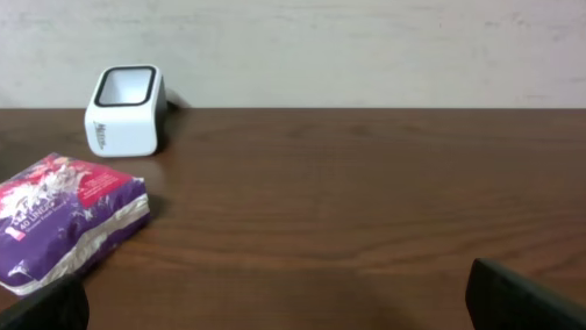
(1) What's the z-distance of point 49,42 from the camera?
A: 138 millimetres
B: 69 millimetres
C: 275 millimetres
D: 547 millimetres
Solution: D
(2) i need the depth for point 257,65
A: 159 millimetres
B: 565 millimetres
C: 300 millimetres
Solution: B
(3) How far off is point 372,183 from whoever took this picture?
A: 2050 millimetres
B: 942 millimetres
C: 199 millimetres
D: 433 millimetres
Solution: D
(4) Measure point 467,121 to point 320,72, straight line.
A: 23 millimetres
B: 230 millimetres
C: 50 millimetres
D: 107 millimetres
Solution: B
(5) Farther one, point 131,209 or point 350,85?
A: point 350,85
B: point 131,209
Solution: A
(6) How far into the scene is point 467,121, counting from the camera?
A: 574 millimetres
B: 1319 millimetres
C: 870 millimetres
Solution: A
